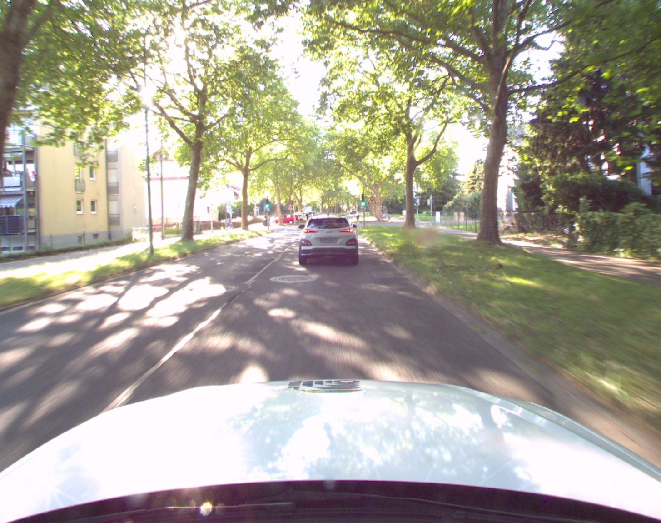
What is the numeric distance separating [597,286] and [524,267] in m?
2.69

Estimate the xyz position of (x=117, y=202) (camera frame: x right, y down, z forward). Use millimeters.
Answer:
(-18564, -5118, 37493)

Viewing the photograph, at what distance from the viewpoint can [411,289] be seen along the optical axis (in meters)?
8.98

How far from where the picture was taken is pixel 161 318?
268 inches

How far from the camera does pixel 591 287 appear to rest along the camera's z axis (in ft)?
25.3

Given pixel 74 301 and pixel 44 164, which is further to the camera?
pixel 44 164

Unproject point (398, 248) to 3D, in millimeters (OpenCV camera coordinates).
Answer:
(2475, -520, 16426)

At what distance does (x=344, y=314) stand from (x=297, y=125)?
112 feet

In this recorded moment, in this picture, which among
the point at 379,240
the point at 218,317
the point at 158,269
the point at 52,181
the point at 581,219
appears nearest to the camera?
the point at 218,317

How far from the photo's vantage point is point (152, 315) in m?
7.03

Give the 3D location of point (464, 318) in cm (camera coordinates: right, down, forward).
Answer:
(193, 78, 654)

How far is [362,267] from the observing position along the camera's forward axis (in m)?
12.7

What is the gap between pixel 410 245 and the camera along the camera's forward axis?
17111 millimetres

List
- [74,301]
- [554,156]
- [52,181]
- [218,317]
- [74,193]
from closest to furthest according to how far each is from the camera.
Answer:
[218,317] → [74,301] → [554,156] → [52,181] → [74,193]

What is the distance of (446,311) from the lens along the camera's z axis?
6861mm

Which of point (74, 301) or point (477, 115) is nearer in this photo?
point (74, 301)

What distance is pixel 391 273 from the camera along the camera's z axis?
11.4 meters

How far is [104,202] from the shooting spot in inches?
1454

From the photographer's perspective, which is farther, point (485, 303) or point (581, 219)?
point (581, 219)

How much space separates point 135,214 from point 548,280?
127 feet

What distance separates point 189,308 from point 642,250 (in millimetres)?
15598

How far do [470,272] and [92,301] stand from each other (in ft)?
25.3

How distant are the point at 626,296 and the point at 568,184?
14.2 m
